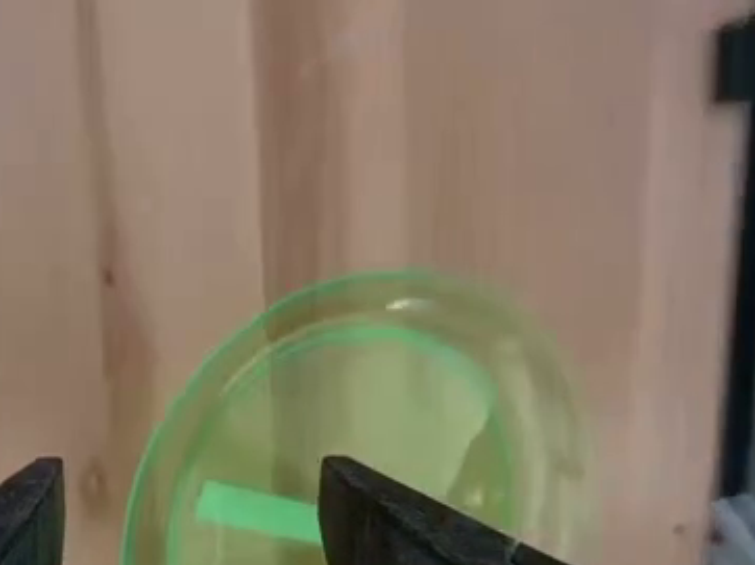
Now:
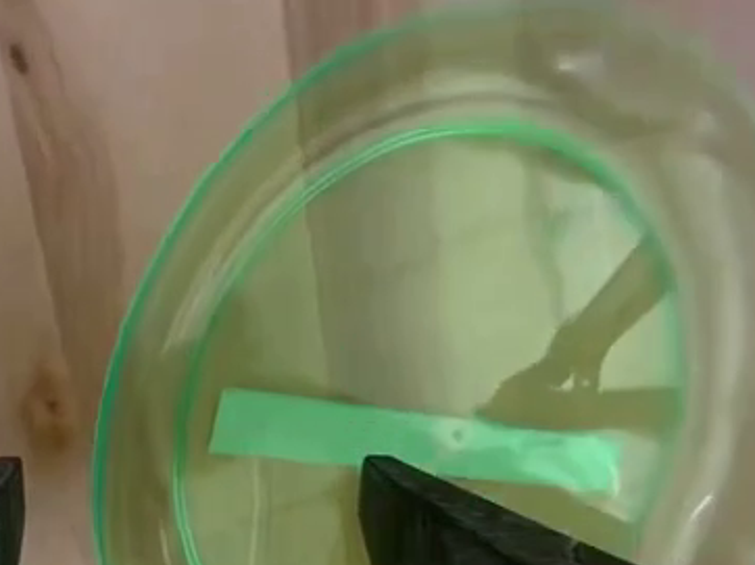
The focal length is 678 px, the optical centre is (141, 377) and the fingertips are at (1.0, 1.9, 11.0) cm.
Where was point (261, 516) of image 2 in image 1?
[221, 561]
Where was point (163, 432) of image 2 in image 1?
[166, 502]
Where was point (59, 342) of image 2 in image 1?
[110, 442]
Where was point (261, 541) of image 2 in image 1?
out of view
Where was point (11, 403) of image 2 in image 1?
[76, 477]
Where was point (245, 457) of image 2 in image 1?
[215, 524]
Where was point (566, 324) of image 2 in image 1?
[433, 461]
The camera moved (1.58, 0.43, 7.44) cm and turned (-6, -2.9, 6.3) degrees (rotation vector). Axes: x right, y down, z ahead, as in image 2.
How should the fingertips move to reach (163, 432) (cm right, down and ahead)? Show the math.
Match in image 1: (166, 502)
Lens distortion: small
Corrected for the turn = (166, 502) rotated by (6, 2.9, -6.3) degrees = (209, 425)
Shift in x = 209 - 163 = 46 px
Pixels from centre = 209 - 141 = 68 px
Depth = (focal length * move right - pixels from centre * move ahead) / shift = (678 * 1.58 - 68 * 7.44) / 46 = (1071.24 - 505.92) / 46 = 565.32 / 46 = 12.3 cm
Right of the camera = (x - centre x) * depth / focal length = (163 - 141) * 12.3 / 678 = 0.4 cm
Down from the camera = (y - centre y) * depth / focal length = (432 - 377) * 12.3 / 678 = 1.0 cm
From the fingertips = (right, down, depth) - fingertips = (0.4, 1.0, 12.3) - (1.0, 1.9, 11.0) = (-0.6, -0.9, 1.3) cm
Is that point where the fingertips would close? no
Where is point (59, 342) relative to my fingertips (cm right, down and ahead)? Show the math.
Match in image 1: (110, 442)
Lens distortion: small
Corrected for the turn = (110, 442) rotated by (6, 2.9, -6.3) degrees = (148, 372)
Shift in x = 148 - 59 = 89 px
Pixels from centre = 148 - 141 = 7 px
Depth = (focal length * move right - pixels from centre * move ahead) / shift = (678 * 1.58 - 7 * 7.44) / 89 = (1071.24 - 52.08) / 89 = 1019.16 / 89 = 11.5 cm
Right of the camera = (x - centre x) * depth / focal length = (59 - 141) * 11.5 / 678 = -1.4 cm
Down from the camera = (y - centre y) * depth / focal length = (342 - 377) * 11.5 / 678 = -0.6 cm
From the fingertips = (right, down, depth) - fingertips = (-1.4, -0.6, 11.5) - (1.0, 1.9, 11.0) = (-2.4, -2.5, 0.5) cm
Is that point where the fingertips would close? no
